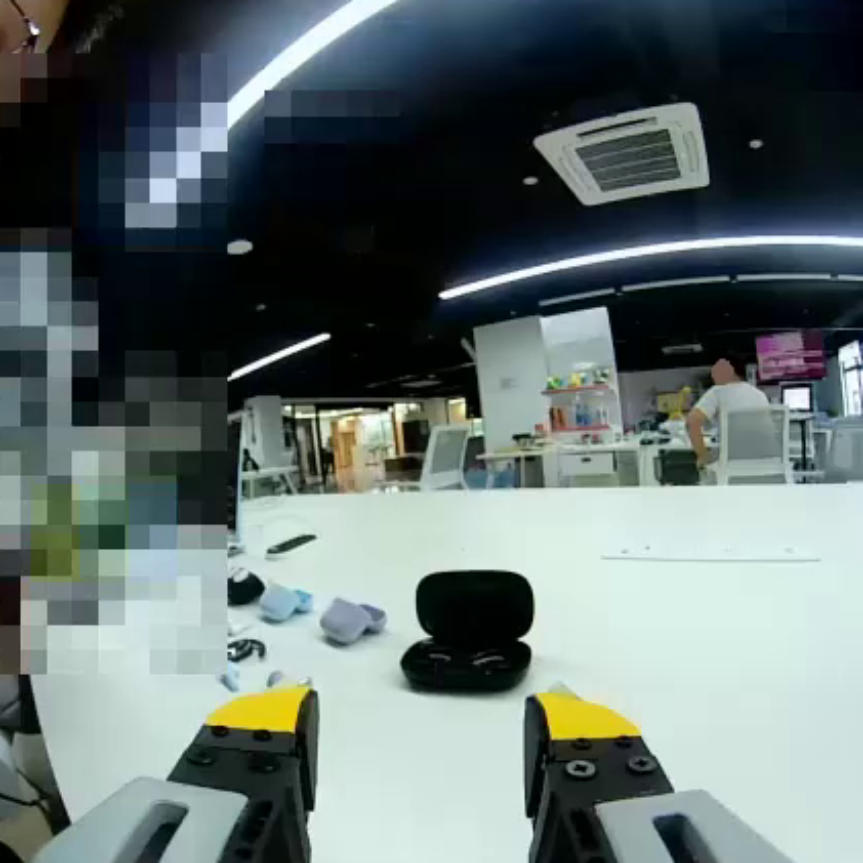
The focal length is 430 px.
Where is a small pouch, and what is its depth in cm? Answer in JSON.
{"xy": [351, 622], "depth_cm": 36.3}
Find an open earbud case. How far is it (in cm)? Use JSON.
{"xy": [470, 628], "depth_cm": 32.0}
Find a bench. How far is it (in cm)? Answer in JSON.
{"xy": [753, 648], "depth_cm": 24.3}
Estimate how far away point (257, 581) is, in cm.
48.5
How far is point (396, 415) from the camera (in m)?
5.421
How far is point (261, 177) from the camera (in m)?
1.998
